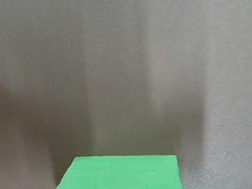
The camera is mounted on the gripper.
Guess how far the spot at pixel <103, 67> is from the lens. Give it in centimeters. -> about 16.9 centimeters
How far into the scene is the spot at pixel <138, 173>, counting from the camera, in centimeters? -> about 14.5 centimeters
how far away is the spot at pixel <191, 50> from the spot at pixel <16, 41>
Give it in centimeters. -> about 9.8 centimeters
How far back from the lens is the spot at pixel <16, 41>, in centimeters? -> about 17.2 centimeters
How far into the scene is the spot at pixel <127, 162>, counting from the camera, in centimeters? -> about 16.2 centimeters
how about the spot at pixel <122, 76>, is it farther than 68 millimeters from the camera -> yep
